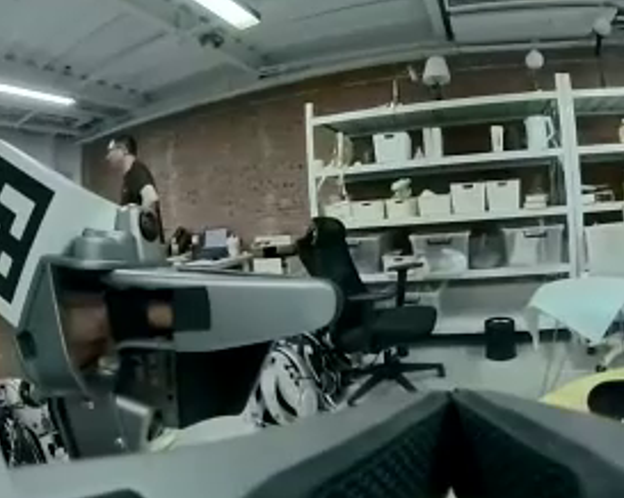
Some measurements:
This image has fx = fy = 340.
> What's the range from the camera to the surface at [478, 3] in cm?
189 centimetres
> How far from the camera would you say the surface at [510, 252] is in cm?
209 centimetres
> For the log: distance between the surface at [545, 300] and the surface at [478, 3] in cm?
212 centimetres
> depth of the surface at [364, 101]
I need it in cm.
312 centimetres
> Would you say the surface at [545, 300] or the surface at [186, 366] is farther from the camera?
The surface at [545, 300]
> I'm trying to figure out if the surface at [206, 172] or the surface at [410, 165] is closer to the camera. Which?
The surface at [410, 165]
